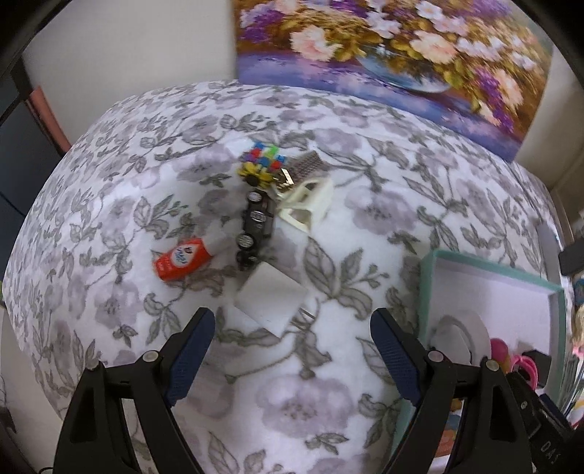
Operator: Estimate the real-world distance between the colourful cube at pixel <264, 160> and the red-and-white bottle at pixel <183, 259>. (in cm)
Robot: Straight-line distance, the colourful cube at pixel <264, 160> to the red-and-white bottle at pixel <183, 259>: 12.0 cm.
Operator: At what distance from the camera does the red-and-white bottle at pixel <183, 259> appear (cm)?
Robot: Looking through the camera, the red-and-white bottle at pixel <183, 259> is about 17.8 cm away.
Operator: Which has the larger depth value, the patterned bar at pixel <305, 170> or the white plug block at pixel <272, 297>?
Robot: Depth comparison of the patterned bar at pixel <305, 170> and the white plug block at pixel <272, 297>: the farther is the patterned bar.
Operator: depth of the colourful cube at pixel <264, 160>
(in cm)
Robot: The colourful cube at pixel <264, 160> lies at roughly 20.4 cm from the camera.
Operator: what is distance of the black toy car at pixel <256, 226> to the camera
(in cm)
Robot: The depth of the black toy car at pixel <256, 226> is 17.7 cm.
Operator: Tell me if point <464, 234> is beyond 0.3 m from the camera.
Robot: no
